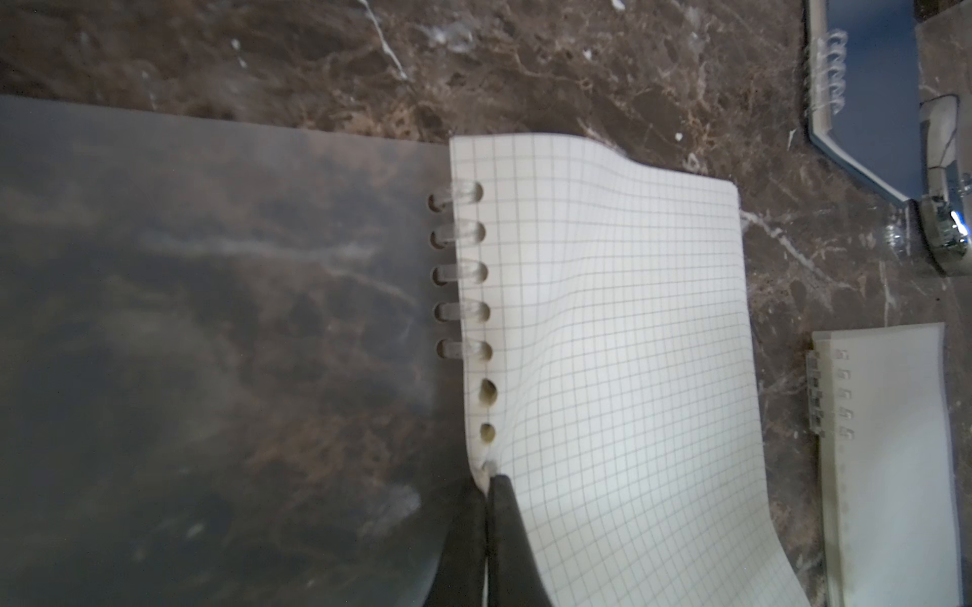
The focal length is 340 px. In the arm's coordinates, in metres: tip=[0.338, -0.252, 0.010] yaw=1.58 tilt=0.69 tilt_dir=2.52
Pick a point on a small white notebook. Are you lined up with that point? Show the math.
Small white notebook: pixel (619, 431)
Going straight down, the gripper lands at: (475, 486)
Offset right in the image ≈ 0.053 m
Offset up in the image ≈ 0.010 m
Image right, in the arm's axes = (cos(yaw), sin(yaw)) = (cos(1.58), sin(1.58)) = (-0.009, 1.000)
Image up, in the arm's axes = (-sin(yaw), cos(yaw)) = (-1.000, -0.009)
Move = offset right × image right + offset up × image up = 0.053 × (-0.009, 1.000) + 0.010 × (-1.000, -0.009) = (-0.010, 0.053) m
Goal = tip + move = (0.338, -0.252) + (-0.010, 0.053) = (0.328, -0.199) m
Length of the move = √((-0.010)² + 0.053²) = 0.054 m
Lined up (within 0.02 m)? 0.054 ≥ 0.02, so no
